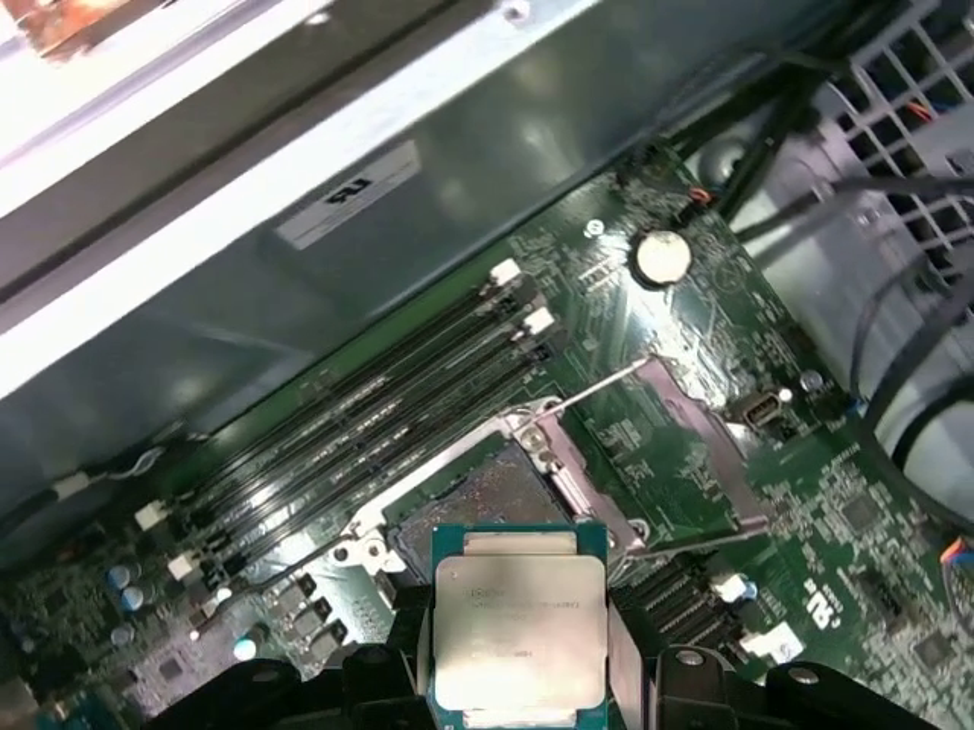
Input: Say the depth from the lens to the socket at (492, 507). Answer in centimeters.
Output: 22.0 centimeters
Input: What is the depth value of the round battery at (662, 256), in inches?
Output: 8.8 inches
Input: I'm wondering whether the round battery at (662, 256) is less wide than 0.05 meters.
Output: yes
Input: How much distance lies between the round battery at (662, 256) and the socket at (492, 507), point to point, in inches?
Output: 4.4 inches
